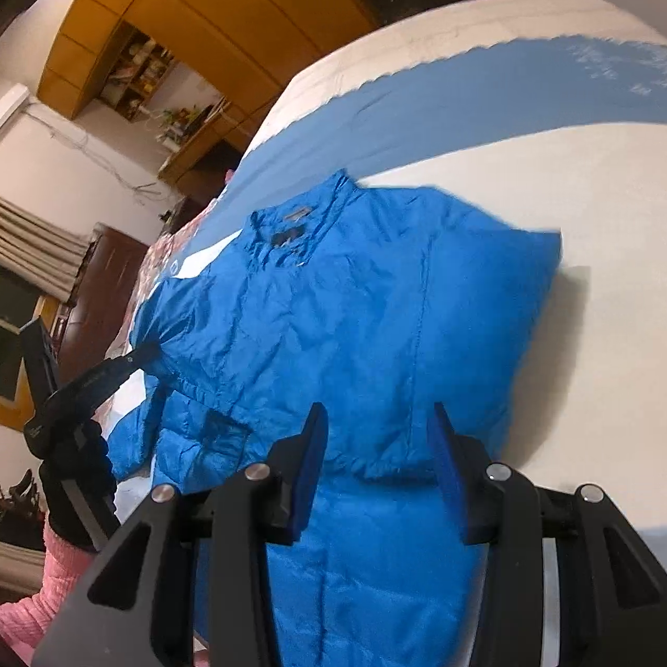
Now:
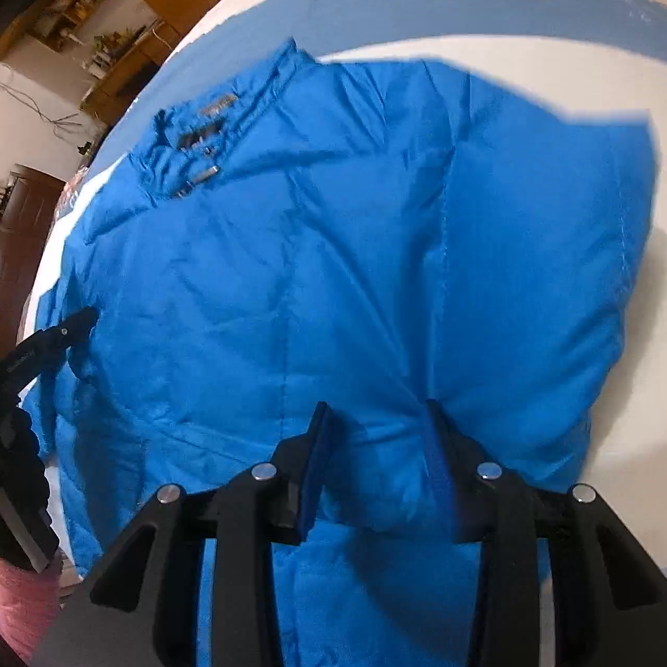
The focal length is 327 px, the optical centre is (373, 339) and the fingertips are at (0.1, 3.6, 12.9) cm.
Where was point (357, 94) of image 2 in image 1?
[383, 215]
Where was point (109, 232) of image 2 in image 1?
[227, 299]
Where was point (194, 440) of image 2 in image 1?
[285, 423]
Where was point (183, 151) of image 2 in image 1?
[277, 247]
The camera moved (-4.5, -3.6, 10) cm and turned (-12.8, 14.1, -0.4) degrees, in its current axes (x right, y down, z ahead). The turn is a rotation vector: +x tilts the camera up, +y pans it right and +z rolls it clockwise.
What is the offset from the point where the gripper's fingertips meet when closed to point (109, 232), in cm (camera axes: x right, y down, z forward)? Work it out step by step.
In image 1: (227, 299)
Lens distortion: too large to triangulate
Depth by eye ≈ 19.5 cm
Right of the camera ≈ -22.2 cm
Down from the camera ≈ -9.0 cm
Offset = (right, down, depth) - fingertips = (-22.2, -9.0, 19.5) - (0.1, 3.6, 12.9) = (-22.3, -12.6, 6.6) cm
Between the fingers? no
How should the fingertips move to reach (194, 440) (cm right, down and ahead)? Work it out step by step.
In image 1: (285, 423)
Lens distortion: too large to triangulate
Depth by eye ≈ 14.1 cm
Right of the camera ≈ -9.1 cm
Down from the camera ≈ 5.1 cm
Offset = (right, down, depth) - fingertips = (-9.1, 5.1, 14.1) - (0.1, 3.6, 12.9) = (-9.2, 1.5, 1.2) cm
Between the fingers? no
